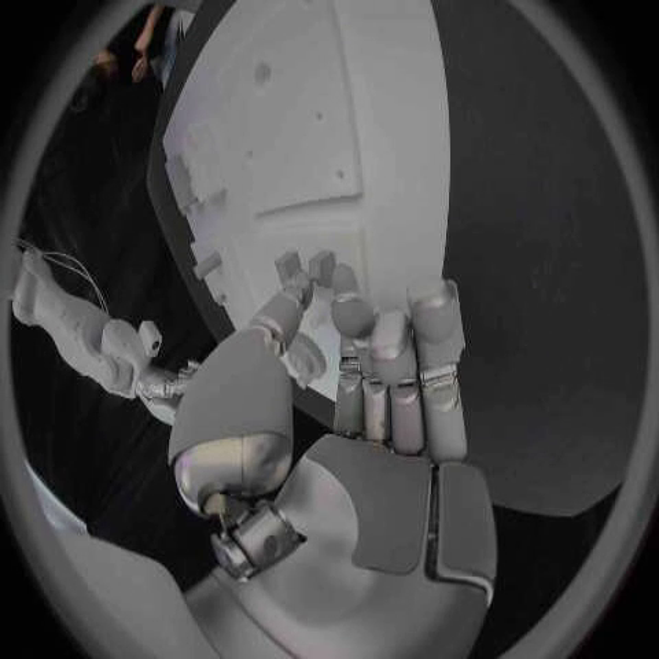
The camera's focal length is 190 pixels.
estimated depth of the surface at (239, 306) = 28.3 cm
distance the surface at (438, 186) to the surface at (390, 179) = 2.7 cm
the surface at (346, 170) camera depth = 9.2 cm
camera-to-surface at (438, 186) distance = 7.8 cm
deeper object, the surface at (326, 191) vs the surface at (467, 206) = the surface at (326, 191)
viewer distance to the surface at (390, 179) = 8.9 cm
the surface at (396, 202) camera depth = 9.5 cm
